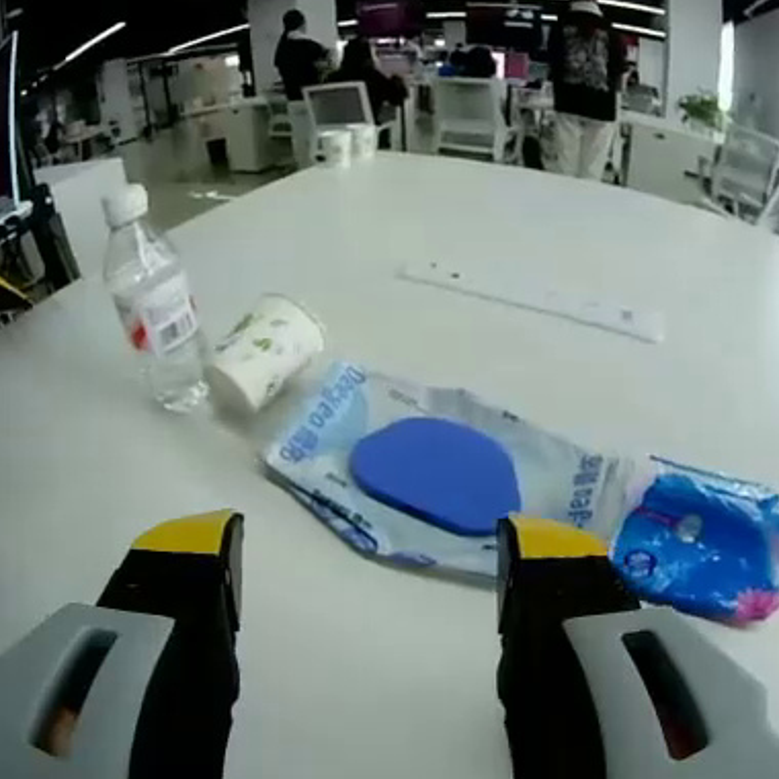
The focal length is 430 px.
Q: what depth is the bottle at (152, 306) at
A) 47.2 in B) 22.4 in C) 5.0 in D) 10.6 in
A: D
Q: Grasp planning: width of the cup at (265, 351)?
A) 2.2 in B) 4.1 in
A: A
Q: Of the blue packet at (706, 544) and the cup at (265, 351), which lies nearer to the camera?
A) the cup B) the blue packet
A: B
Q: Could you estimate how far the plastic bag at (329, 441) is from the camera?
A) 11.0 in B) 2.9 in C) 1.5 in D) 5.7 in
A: A
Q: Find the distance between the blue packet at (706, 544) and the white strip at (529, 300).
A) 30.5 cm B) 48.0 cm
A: A
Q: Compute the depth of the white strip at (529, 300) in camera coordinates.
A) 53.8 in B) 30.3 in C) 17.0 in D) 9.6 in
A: C
